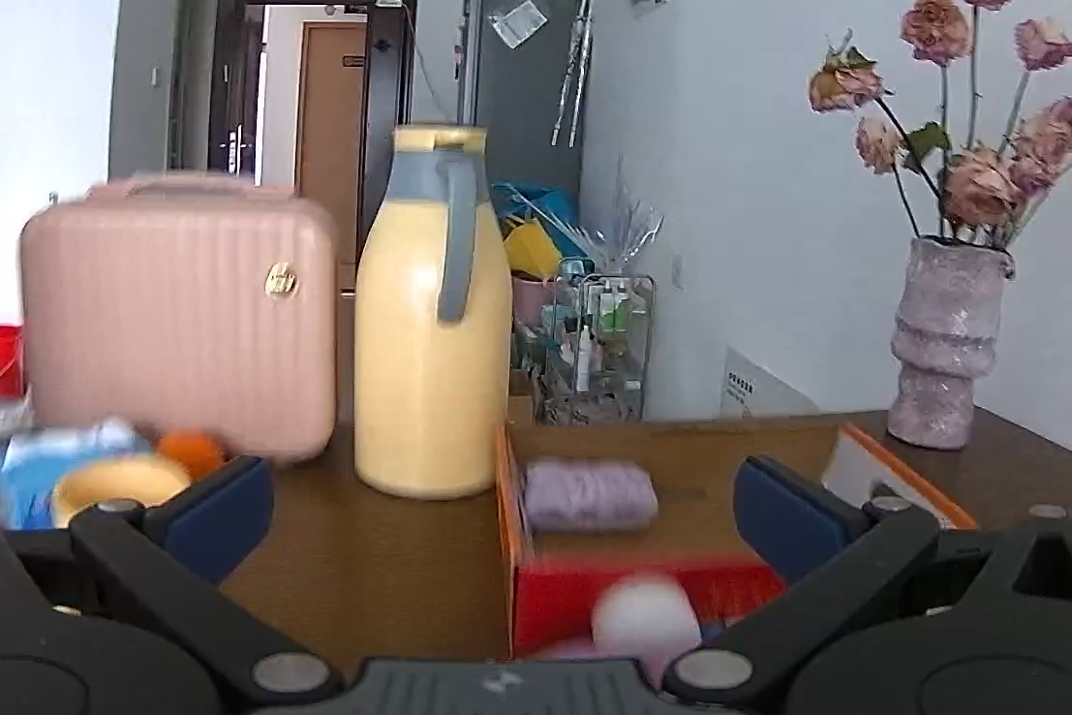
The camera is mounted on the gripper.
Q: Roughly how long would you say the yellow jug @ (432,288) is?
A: 0.312 meters.
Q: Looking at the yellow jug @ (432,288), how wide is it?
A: 0.132 meters.
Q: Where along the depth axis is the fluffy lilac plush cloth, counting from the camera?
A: 0.545 meters.
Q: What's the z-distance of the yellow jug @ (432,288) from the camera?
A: 0.573 meters.
